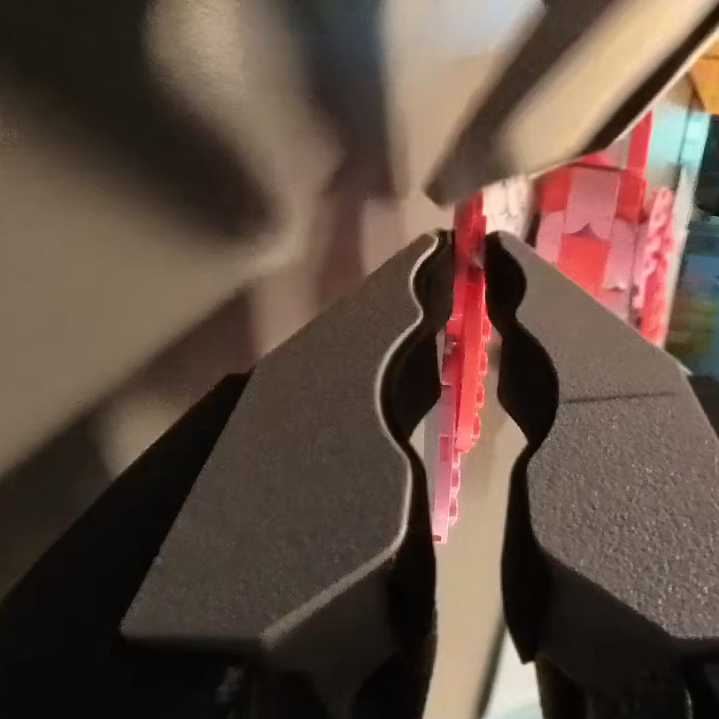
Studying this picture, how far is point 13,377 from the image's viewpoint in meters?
0.093

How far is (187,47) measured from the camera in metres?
0.102

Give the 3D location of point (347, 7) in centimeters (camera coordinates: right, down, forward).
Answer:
(-0.1, -6.6, 13.0)

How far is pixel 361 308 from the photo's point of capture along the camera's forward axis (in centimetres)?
11.1

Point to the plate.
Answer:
(463, 336)

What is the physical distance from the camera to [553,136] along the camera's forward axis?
0.108 meters

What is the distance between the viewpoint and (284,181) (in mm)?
126

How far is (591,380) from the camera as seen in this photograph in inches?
3.60

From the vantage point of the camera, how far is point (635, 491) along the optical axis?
3.00 inches

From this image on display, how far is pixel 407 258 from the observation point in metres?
0.121

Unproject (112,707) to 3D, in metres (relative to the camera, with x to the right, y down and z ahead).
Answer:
(-0.019, 0.028, 0.066)
